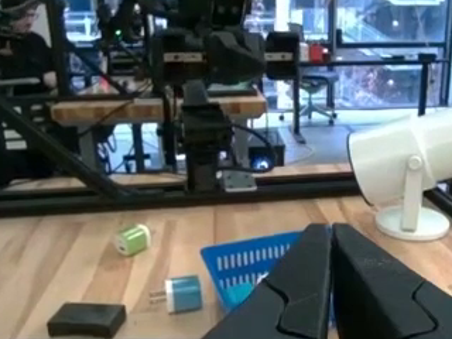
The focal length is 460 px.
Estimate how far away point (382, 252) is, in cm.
8.9
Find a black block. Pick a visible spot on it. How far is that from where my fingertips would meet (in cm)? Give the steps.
Where the fingertips would meet: at (338, 247), depth ≈ 10.9 cm
Black block: at (81, 319), depth ≈ 42.7 cm
Forward = object depth - fingertip depth = 42.7 - 10.9 = 31.8 cm
Right of the fingertips ≈ -20.9 cm
Down from the fingertips ≈ 12.2 cm
Total distance = sqrt(forward^2 + right^2 + down^2) = sqrt(31.8^2 + (-20.9)^2 + 12.2^2) = 40.0 cm
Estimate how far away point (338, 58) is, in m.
4.290
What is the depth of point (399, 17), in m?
4.308
